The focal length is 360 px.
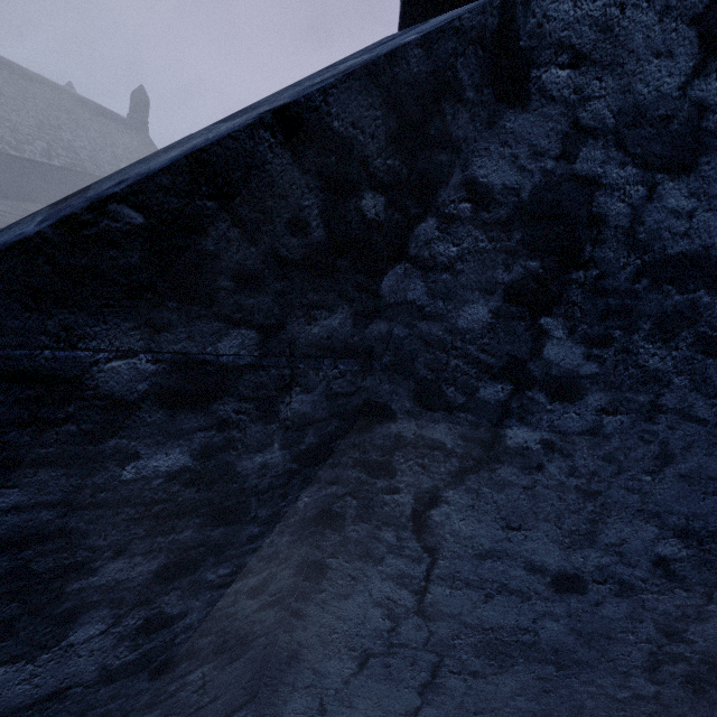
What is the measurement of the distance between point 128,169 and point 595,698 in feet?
11.4

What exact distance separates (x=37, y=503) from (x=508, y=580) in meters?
2.05

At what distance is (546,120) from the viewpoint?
123cm

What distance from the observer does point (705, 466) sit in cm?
163

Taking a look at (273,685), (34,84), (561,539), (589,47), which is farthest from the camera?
(34,84)

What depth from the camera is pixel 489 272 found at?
140cm

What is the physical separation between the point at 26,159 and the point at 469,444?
36141mm

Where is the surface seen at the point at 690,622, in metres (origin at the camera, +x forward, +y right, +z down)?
(1.91, 1.77, 1.40)

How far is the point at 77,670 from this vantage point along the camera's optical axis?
134 centimetres

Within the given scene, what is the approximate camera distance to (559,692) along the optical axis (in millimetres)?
2115

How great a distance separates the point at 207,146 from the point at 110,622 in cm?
165

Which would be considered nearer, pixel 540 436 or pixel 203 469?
pixel 203 469

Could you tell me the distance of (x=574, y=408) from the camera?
1567 mm

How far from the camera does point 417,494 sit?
5.69 feet

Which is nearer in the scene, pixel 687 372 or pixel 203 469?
pixel 203 469

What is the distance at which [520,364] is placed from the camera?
1.51 m

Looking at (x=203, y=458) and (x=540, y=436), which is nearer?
(x=203, y=458)

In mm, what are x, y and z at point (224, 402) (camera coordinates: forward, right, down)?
(1199, -448, 148)

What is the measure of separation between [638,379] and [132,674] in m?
2.47

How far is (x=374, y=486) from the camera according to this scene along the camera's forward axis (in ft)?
5.66

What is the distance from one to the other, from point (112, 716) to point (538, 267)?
2.59m

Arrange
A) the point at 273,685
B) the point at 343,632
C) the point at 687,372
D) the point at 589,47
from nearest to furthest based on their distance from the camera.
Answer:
the point at 589,47, the point at 687,372, the point at 343,632, the point at 273,685

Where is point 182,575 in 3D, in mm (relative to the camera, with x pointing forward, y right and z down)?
(1421, -699, 859)
